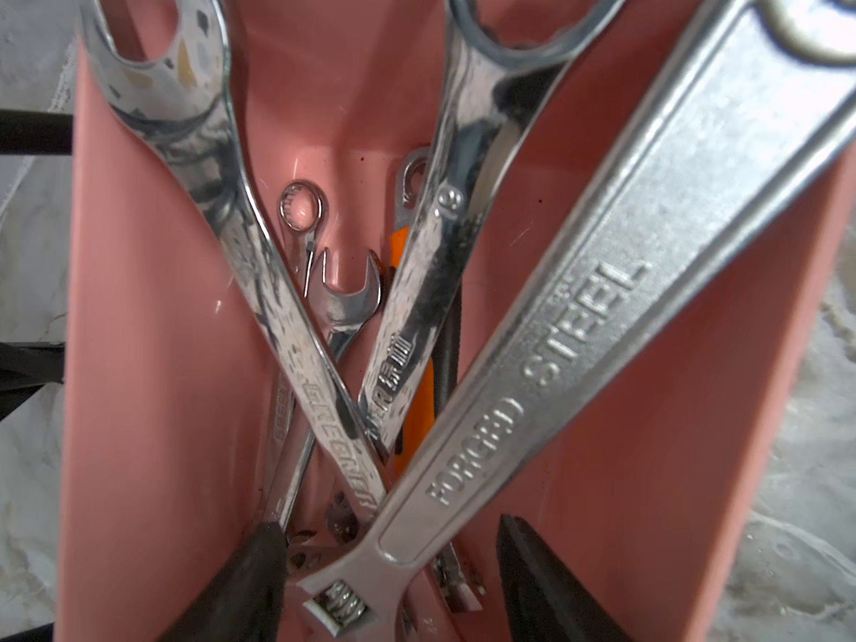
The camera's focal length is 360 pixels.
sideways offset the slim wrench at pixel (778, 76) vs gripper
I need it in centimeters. right: 4.9 cm
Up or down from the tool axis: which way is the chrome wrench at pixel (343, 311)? up
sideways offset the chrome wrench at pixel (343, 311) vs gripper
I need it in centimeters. left: 2.2 cm
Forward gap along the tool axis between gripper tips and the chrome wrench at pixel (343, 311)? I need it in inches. 3.1 in
